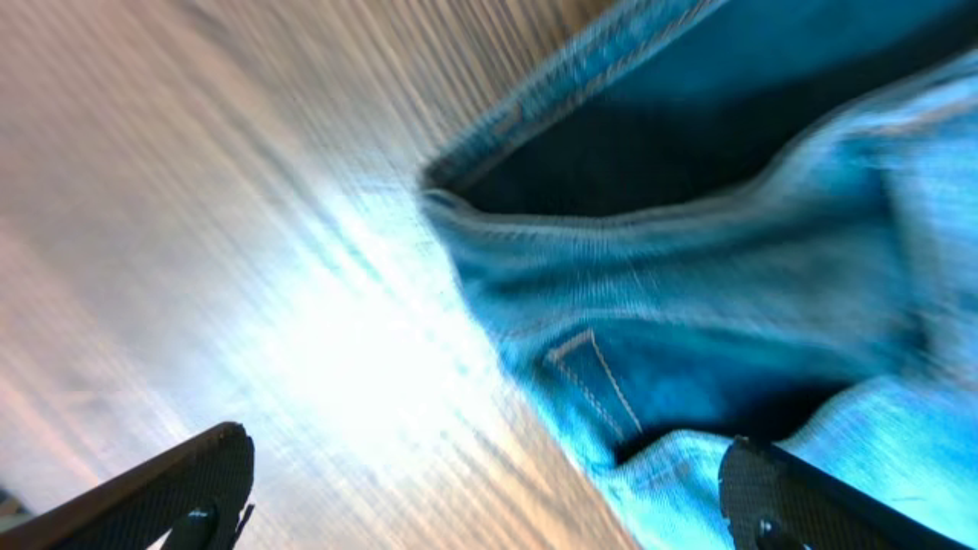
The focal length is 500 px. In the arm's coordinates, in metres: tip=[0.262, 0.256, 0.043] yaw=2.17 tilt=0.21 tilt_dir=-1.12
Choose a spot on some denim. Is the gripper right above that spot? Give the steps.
Denim: pixel (700, 208)
Going straight down, the gripper lands at: (525, 323)
Offset right in the image ≈ 0.041 m
Offset up in the image ≈ 0.036 m
Image right, in the arm's axes = (cos(yaw), sin(yaw)) = (cos(2.17), sin(2.17)) = (-0.564, 0.826)
Image up, in the arm's axes = (-sin(yaw), cos(yaw)) = (-0.826, -0.564)
Move = offset right * image right + offset up * image up = 0.041 * (-0.564, 0.826) + 0.036 * (-0.826, -0.564) = (-0.053, 0.014) m
Target = tip + move = (0.262, 0.256) + (-0.053, 0.014) = (0.209, 0.270) m
Length of the move = sqrt((-0.053)^2 + 0.014^2) = 0.055 m
Lined up (within 0.02 m)? 0.055 >= 0.02, so no
